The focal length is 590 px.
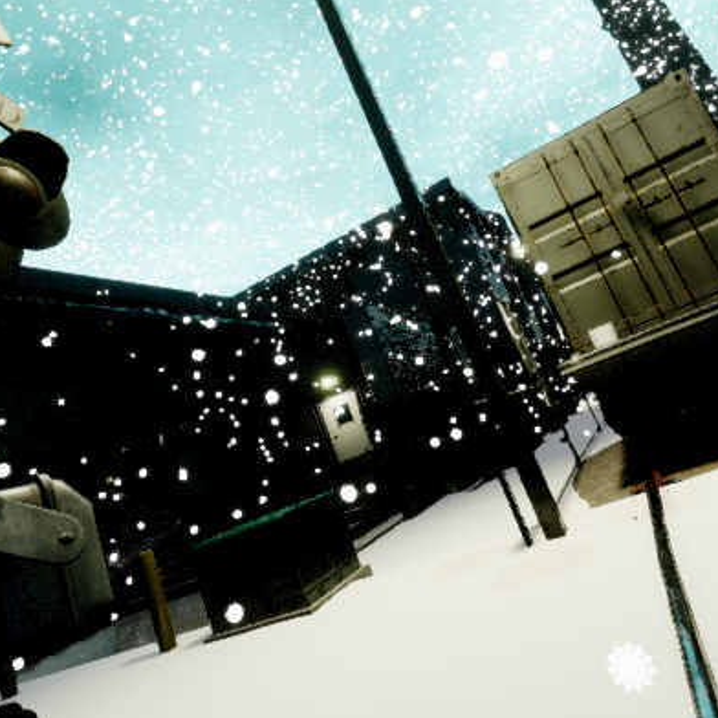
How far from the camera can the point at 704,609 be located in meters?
2.95

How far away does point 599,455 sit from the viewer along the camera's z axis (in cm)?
1020

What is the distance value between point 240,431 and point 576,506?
59.9 feet

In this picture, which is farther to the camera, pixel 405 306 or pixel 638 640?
pixel 405 306

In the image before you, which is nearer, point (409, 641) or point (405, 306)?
point (409, 641)

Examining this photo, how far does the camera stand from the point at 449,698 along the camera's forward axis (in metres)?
3.08

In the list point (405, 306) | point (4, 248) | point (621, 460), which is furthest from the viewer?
point (405, 306)

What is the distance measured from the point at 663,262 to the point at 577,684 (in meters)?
5.49

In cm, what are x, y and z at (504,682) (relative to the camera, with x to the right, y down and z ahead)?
(71, 155, 301)

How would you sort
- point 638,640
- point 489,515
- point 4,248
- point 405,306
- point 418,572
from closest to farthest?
point 638,640 → point 4,248 → point 418,572 → point 489,515 → point 405,306

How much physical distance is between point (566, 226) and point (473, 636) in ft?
17.2

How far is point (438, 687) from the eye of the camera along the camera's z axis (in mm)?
3254

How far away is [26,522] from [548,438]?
60.9 feet

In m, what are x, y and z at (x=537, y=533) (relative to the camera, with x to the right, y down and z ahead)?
(1.74, 1.67, 5.89)

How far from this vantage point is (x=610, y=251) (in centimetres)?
707

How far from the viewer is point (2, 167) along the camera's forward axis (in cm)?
345

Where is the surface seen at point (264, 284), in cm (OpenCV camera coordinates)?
(-673, -546, 4154)

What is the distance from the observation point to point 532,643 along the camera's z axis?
3346 mm

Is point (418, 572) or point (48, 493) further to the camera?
point (418, 572)

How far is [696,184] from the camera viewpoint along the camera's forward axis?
21.7 feet

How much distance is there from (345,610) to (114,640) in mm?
7008

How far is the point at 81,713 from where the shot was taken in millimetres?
5941

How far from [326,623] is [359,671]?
168 cm
